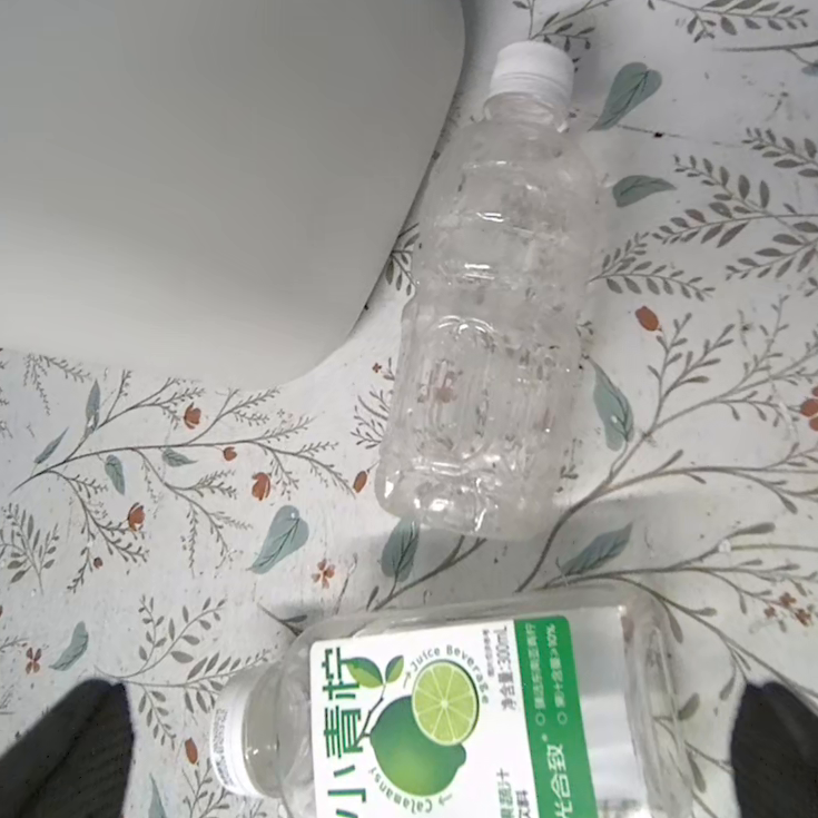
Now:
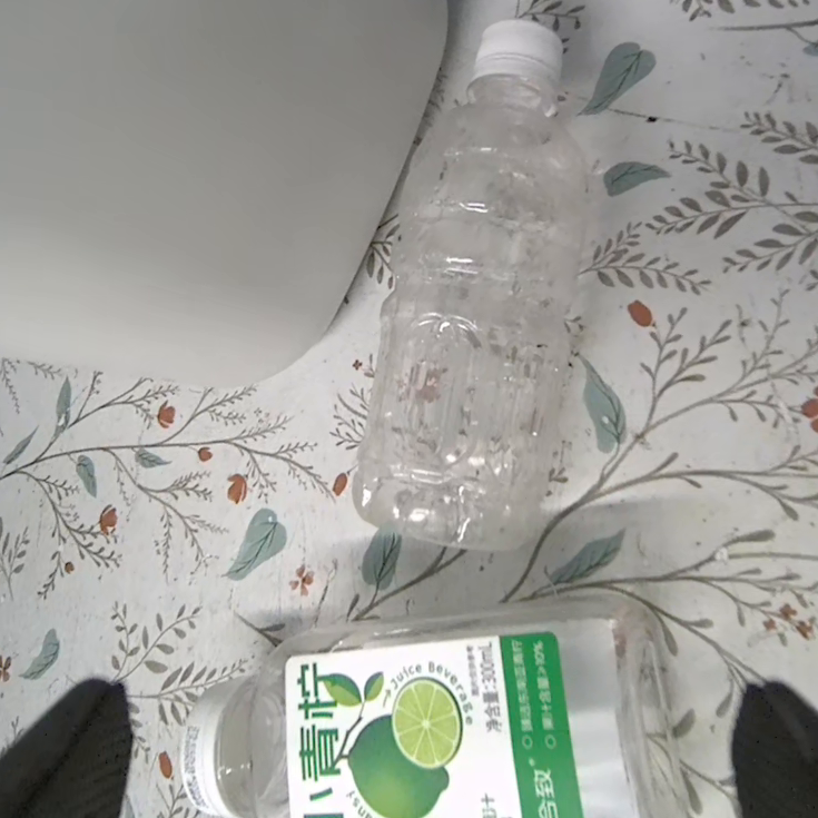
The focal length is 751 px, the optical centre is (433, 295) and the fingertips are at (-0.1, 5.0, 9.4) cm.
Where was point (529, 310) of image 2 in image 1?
[542, 315]
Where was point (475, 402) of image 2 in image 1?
[491, 402]
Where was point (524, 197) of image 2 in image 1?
[537, 208]
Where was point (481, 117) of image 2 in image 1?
[496, 132]
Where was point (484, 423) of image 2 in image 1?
[499, 422]
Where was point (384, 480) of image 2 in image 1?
[406, 472]
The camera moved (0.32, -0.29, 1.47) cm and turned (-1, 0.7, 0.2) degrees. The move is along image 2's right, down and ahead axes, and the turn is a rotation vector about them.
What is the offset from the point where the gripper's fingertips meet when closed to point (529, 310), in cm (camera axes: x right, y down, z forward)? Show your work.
In image 1: (542, 315)
Lens distortion: small
Without the rotation = (542, 315) rotated by (1, -0.7, -0.2) degrees = (533, 302)
Parallax in y = 302 - 310 = -8 px, too small to triangulate
Depth by eye: about 23.2 cm
Right of the camera = (x - centre x) * depth / focal length = (529 - 433) * 23.2 / 751 = 3.0 cm
Down from the camera = (y - centre y) * depth / focal length = (310 - 295) * 23.2 / 751 = 0.5 cm
Offset = (right, down, depth) - fingertips = (3.0, 0.5, 23.2) - (-0.1, 5.0, 9.4) = (3.1, -4.5, 13.8) cm
Between the fingers? no
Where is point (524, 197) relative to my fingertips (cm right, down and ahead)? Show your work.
In image 1: (537, 208)
Lens distortion: small
Without the rotation = (537, 208) rotated by (1, -0.7, -0.2) degrees = (528, 194)
Parallax in x = 528 - 524 = 4 px, too small to triangulate
Depth by eye: about 23.6 cm
Right of the camera: about 2.9 cm
Down from the camera: about -2.9 cm
Offset = (right, down, depth) - fingertips = (2.9, -2.9, 23.6) - (-0.1, 5.0, 9.4) = (3.0, -7.9, 14.2) cm
Between the fingers? no
